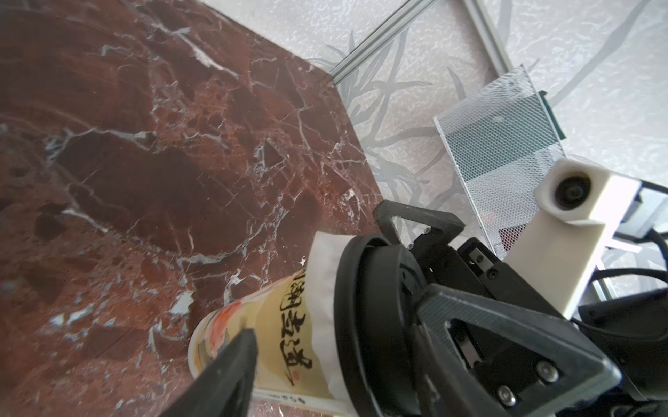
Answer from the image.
**Question:** Please tell me the depth of the spot at pixel (142, 267) as seen from the camera.
A) 7 in
B) 15 in
**Answer:** A

**Question:** Please tell me the depth of the spot at pixel (438, 63) as seen from the camera.
A) 6 in
B) 12 in
C) 51 in
D) 24 in
**Answer:** D

**Question:** Please tell me the depth of the spot at pixel (87, 24) as seen from the camera.
A) 9 in
B) 6 in
**Answer:** A

**Question:** Please tell me the depth of the spot at pixel (577, 227) as seen from the camera.
A) 5 in
B) 3 in
**Answer:** A

**Question:** Please tell me the depth of the spot at pixel (74, 188) as seen from the camera.
A) 14 in
B) 7 in
C) 2 in
D) 3 in
**Answer:** B

**Question:** Please tell me the depth of the spot at pixel (203, 208) as seen from the camera.
A) 14 in
B) 10 in
**Answer:** B

**Question:** Give me the direct distance from the spot at pixel (203, 208) to the spot at pixel (287, 251).
A) 5 in
B) 3 in
**Answer:** A

**Question:** The spot at pixel (287, 251) — depth?
A) 7 in
B) 3 in
C) 12 in
D) 5 in
**Answer:** C

